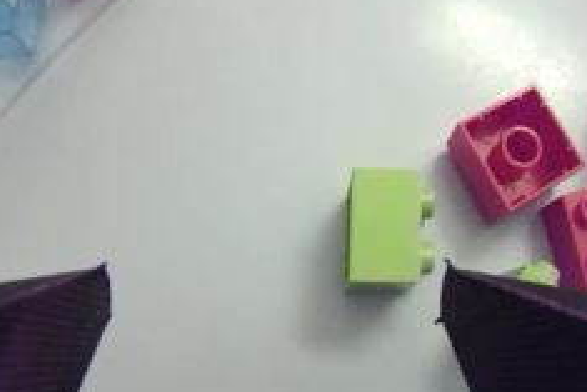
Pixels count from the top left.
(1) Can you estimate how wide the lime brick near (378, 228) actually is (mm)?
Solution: I'd put it at 21 mm.
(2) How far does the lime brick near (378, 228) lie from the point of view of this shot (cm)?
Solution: It's 14.8 cm away.
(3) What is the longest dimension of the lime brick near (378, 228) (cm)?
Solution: It's about 3.3 cm long.
